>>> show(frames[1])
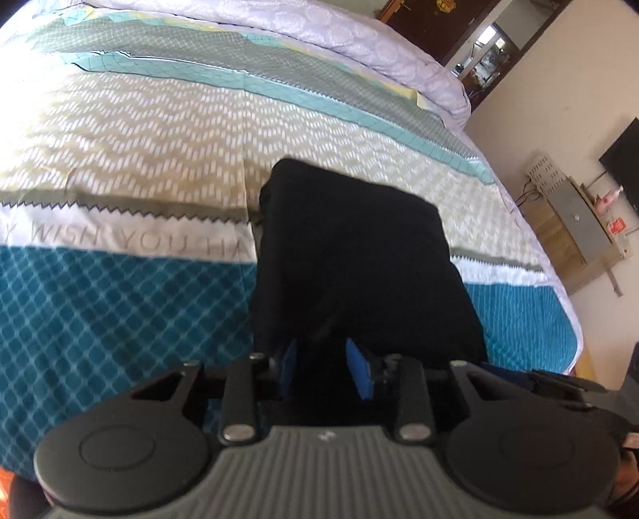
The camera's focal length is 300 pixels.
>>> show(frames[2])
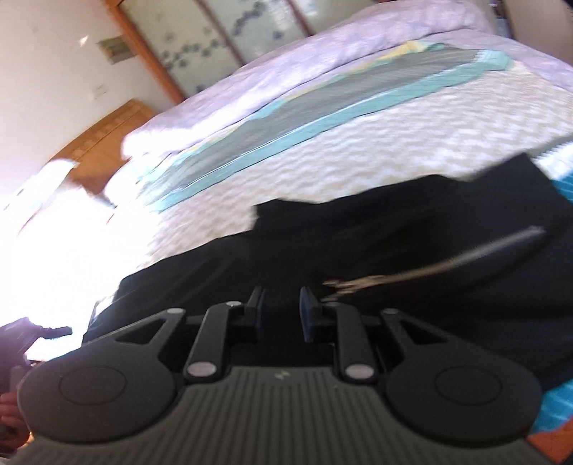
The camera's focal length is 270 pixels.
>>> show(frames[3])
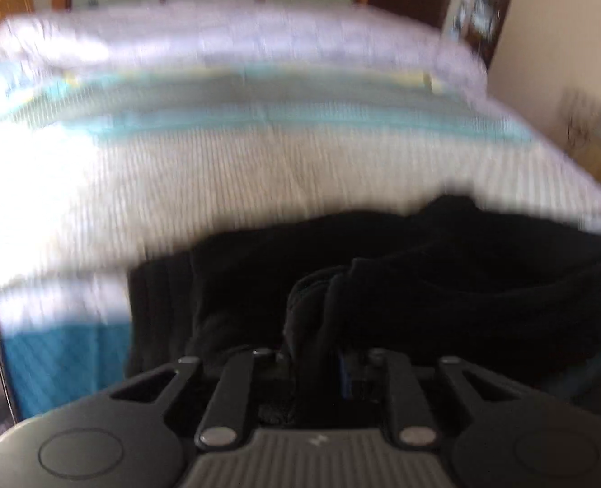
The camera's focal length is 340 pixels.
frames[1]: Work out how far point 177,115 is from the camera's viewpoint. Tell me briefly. Close to 31.6 cm.
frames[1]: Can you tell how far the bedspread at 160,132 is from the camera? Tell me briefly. 28.6 cm or so.
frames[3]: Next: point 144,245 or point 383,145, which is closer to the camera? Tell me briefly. point 144,245
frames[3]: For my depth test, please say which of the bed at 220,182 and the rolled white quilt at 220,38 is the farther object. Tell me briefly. The rolled white quilt is further.
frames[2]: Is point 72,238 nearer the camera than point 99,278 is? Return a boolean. False
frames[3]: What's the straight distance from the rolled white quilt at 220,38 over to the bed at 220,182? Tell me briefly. About 82.8 cm, straight-line.
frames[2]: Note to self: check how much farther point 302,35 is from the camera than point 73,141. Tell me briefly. It's 59.4 cm farther away.
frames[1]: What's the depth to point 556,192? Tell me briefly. Estimated at 111.6 cm.
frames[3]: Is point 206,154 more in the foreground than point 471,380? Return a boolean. False
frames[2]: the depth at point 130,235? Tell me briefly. Its depth is about 75.0 cm.
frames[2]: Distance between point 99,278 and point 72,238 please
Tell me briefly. The distance is about 42.1 cm.
